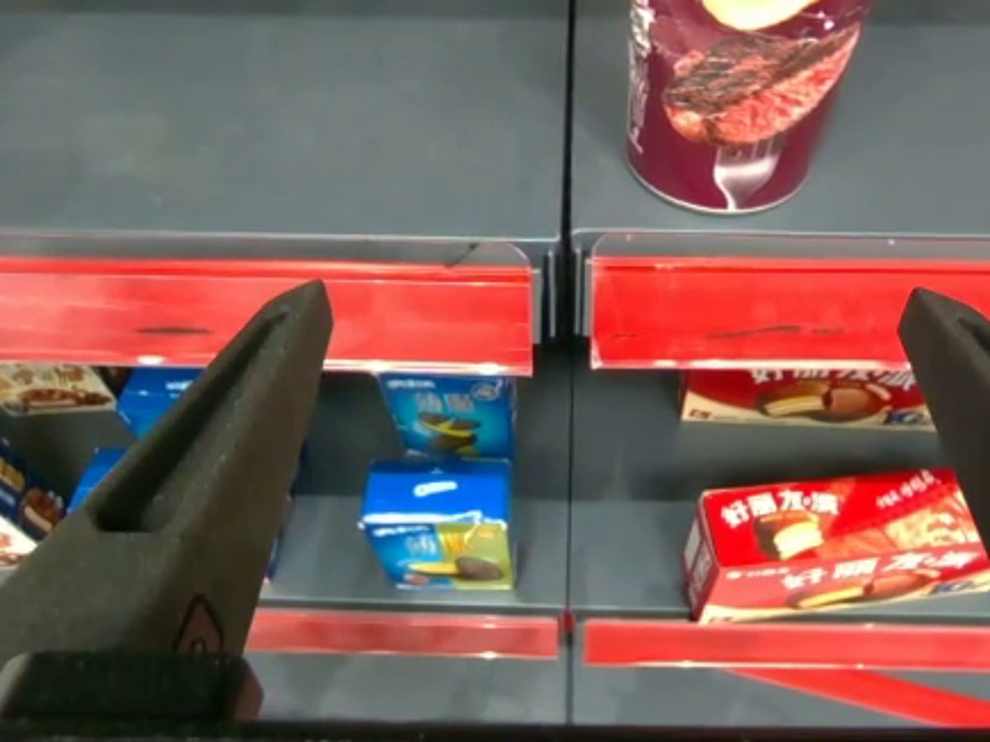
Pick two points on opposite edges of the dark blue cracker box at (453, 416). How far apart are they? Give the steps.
Actual size ≈ 9.7 cm
Edge pixels: (391, 414), (512, 418)
Apparent size = √((512 - 391)² + (418 - 414)²) = 121 px
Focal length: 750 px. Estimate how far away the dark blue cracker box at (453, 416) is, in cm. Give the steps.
Distance = focal length · actual size / apparent size = 750 · 9.7 / 121 = 60.1 cm
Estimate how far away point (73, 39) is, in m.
0.330
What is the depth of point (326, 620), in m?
0.573
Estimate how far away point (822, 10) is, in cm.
19.7
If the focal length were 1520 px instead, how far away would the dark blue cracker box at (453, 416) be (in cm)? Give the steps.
Distance = focal length · actual size / apparent size = 1520 · 9.7 / 121 = 121.9 cm
